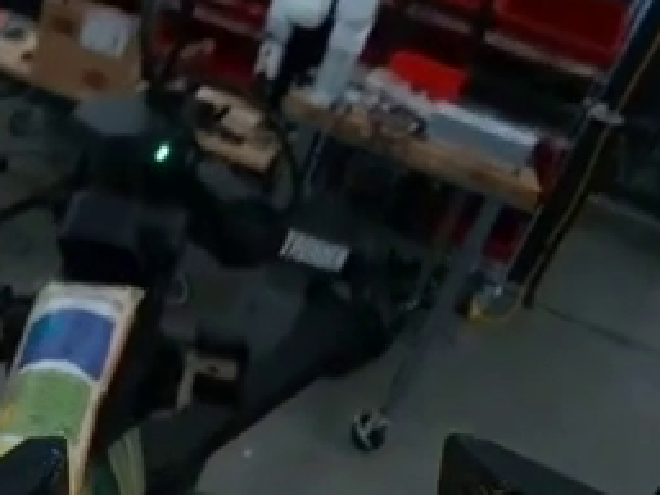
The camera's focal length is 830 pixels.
Estimate the camera's range to the surface at 404,239. No need to be exact. Answer: 3.6 m
Tell me which of the surface at 121,209 and the surface at 360,39 sits nearer to the lens. Answer: the surface at 121,209
What's the depth of the surface at 232,329 in this frame? No need to be exact. Answer: 0.5 m
Checking: how far is the surface at 638,427 from the surface at 360,39? No need to be exact. Answer: 2.3 m
Estimate the camera's range to the surface at 270,391. No need to be exact. Answer: 0.7 m
I need to know: is the surface at 571,167 nearer the camera than the surface at 638,427 is? Write 1 for yes and 0 for no. Answer: 0
